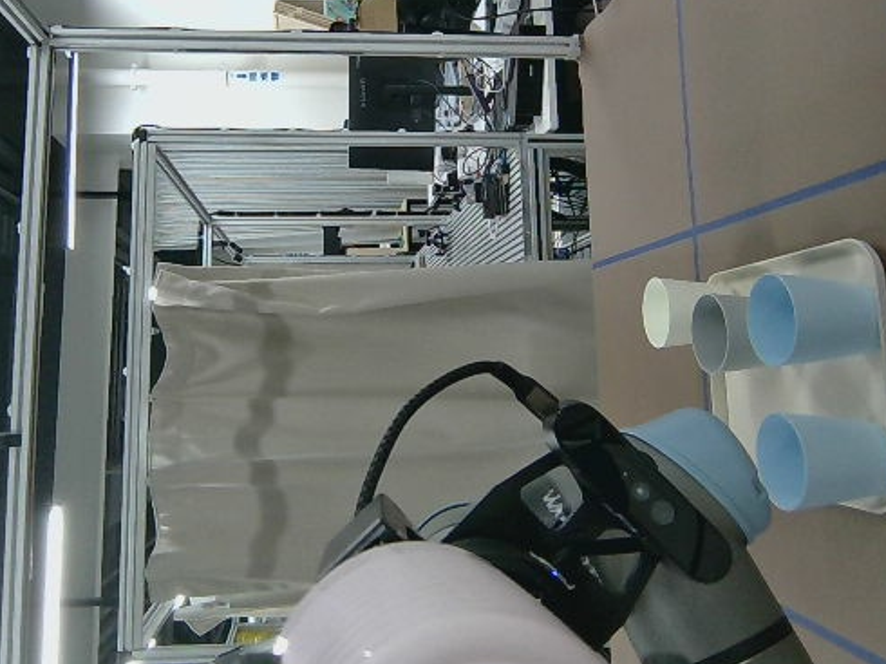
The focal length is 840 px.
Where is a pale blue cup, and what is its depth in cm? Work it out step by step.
Pixel: (800, 317)
Edges: (813, 277), (813, 360)
Size in pixels = 360 - 277 = 83 px
True size ≈ 6.5 cm
Depth = focal length * true size / size in pixels = 840 * 6.5 / 83 = 65.8 cm
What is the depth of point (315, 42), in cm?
141.9
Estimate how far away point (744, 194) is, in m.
0.896
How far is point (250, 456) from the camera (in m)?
1.891
